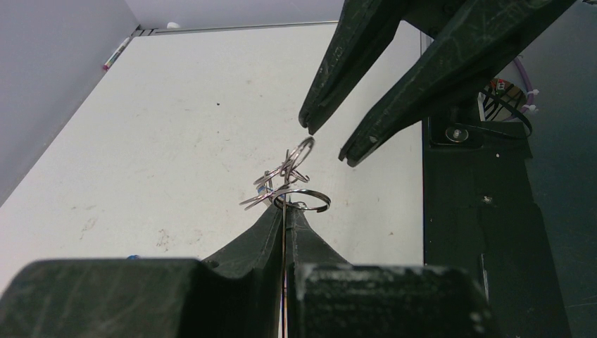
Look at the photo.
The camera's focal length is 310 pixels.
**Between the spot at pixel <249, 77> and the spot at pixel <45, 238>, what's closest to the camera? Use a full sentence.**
When the spot at pixel <249, 77> and the spot at pixel <45, 238> are compared by distance to the camera, the closer is the spot at pixel <45, 238>.

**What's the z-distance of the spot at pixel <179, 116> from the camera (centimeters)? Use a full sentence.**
The range from the camera to the spot at pixel <179, 116> is 58.1 cm.

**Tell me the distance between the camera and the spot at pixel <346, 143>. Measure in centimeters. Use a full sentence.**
In this image, the depth of the spot at pixel <346, 143> is roughly 12.1 cm.

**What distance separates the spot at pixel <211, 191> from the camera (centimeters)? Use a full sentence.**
In this image, the depth of the spot at pixel <211, 191> is roughly 46.8 cm.

